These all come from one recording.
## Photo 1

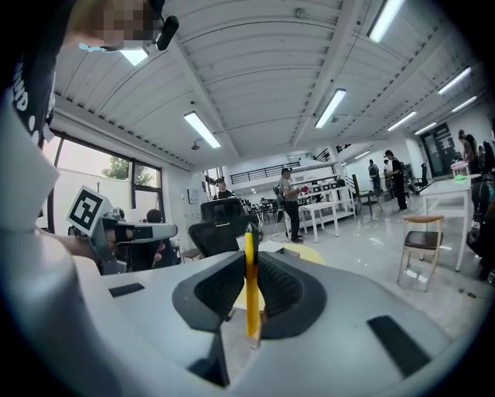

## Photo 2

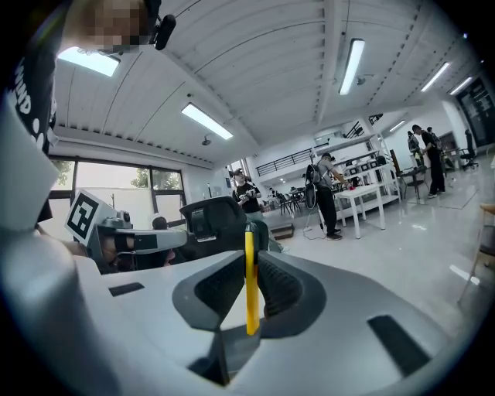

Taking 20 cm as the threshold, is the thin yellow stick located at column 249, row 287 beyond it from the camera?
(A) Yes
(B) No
(B) No
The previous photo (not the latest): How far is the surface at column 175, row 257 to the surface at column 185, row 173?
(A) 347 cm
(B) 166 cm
(A) 347 cm
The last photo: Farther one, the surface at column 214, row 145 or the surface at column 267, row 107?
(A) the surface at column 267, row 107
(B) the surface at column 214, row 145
(B) the surface at column 214, row 145
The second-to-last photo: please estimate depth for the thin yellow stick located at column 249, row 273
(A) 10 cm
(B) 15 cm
(A) 10 cm
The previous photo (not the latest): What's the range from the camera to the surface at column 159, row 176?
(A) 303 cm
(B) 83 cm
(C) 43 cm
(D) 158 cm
(A) 303 cm
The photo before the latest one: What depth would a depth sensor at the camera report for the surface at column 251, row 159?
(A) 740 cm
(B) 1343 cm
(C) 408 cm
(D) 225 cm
(C) 408 cm
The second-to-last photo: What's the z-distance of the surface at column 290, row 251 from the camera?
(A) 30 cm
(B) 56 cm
(B) 56 cm
